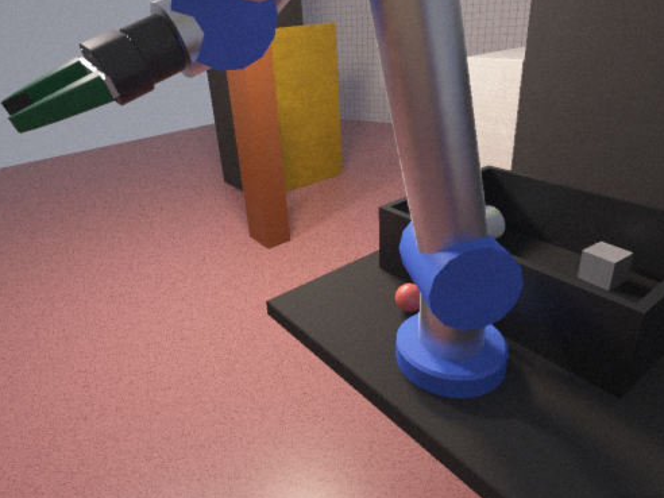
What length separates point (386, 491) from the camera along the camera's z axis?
119.2 cm

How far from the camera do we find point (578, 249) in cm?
84.5

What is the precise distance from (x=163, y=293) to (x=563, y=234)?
166.6 cm

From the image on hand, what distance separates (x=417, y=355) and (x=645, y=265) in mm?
444

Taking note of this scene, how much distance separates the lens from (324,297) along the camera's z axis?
0.770m

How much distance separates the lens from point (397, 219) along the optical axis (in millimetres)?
761

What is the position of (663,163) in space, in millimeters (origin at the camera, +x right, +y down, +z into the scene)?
(616, -159, 886)

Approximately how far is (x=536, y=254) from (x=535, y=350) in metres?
0.272

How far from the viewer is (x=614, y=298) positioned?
528 millimetres

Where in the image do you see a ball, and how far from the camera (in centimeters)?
[408, 297], 70.0 centimeters

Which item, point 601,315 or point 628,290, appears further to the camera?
point 628,290

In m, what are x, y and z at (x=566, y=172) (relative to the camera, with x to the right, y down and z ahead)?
(0.511, -0.169, 1.033)

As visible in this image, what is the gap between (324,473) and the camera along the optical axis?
124.3 cm

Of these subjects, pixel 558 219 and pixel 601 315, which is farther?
pixel 558 219

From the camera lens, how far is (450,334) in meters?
0.561

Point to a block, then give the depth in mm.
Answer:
[605, 265], 735 mm

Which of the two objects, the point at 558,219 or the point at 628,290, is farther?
the point at 558,219

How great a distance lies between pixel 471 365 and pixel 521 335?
0.380 ft

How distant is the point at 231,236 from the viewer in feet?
8.206
